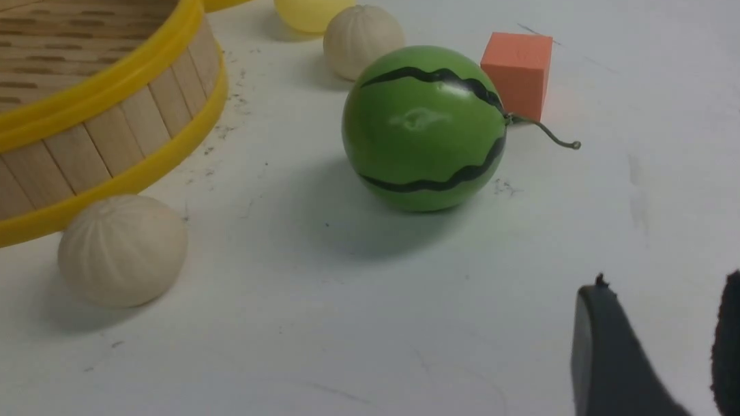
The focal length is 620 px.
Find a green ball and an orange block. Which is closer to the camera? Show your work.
Green ball: at (423, 110), depth ≈ 24.8 cm
Orange block: at (514, 63), depth ≈ 31.7 cm
Comparison: 24.8 < 31.7
Closer to the camera: green ball
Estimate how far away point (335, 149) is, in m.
0.337
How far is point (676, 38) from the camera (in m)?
0.388
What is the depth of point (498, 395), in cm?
22.8
